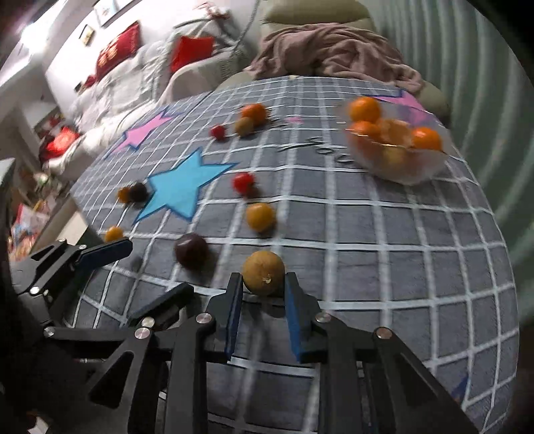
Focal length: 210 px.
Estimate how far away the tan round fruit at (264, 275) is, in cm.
11.9
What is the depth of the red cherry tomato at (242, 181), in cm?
18.1
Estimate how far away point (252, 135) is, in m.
0.250
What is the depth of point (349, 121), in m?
0.174
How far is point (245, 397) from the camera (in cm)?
9.0
